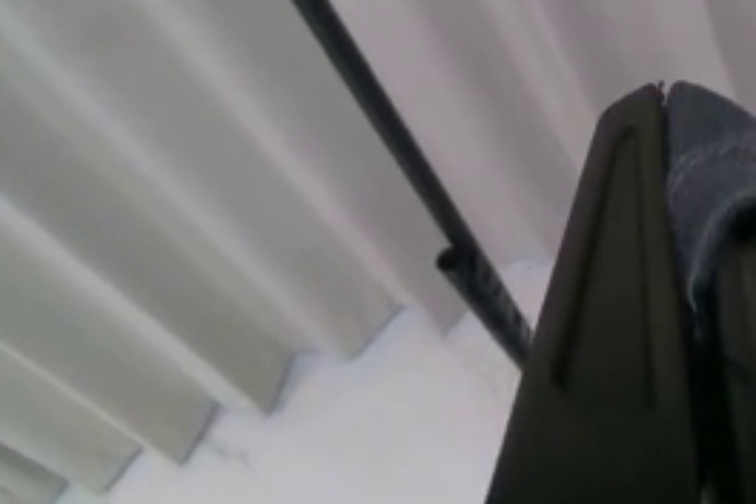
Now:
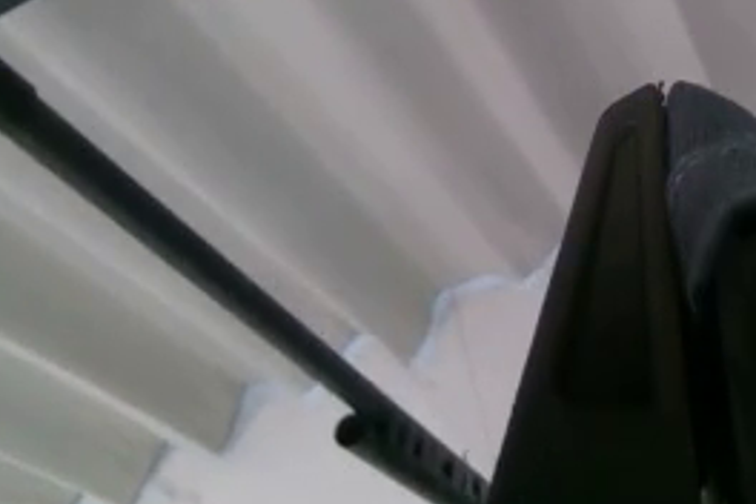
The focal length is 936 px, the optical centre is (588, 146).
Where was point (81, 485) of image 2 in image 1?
[144, 437]
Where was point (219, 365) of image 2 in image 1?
[273, 333]
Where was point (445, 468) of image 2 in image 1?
[516, 319]
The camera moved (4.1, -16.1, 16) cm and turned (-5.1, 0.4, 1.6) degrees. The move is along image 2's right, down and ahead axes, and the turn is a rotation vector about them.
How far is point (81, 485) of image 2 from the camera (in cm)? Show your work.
Match in image 1: (144, 437)
Lens distortion: small
With the camera's turn undone = (144, 437) rotated by (5.1, -0.4, -1.6) degrees = (154, 361)
Shift in y = 361 − 485 = -124 px
Pixels from centre = 361 − 146 = 215 px
Depth = (focal length × move down − pixels from centre × move ahead) ÷ shift = (936 × (-16.1) − 215 × 16) ÷ (-124) = (-15069.6 − 3440) ÷ (-124) = -18509.6 ÷ (-124) = 149.3 cm
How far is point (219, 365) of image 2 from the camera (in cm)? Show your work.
Match in image 1: (273, 333)
Lens distortion: small
With the camera's turn undone = (273, 333) rotated by (5.1, -0.4, -1.6) degrees = (274, 257)
Shift in y = 257 − 365 = -108 px
Pixels from centre = 257 − 146 = 111 px
Depth = (focal length × move down − pixels from centre × move ahead) ÷ shift = (936 × (-16.1) − 111 × 16) ÷ (-108) = (-15069.6 − 1776) ÷ (-108) = -16845.6 ÷ (-108) = 156.0 cm
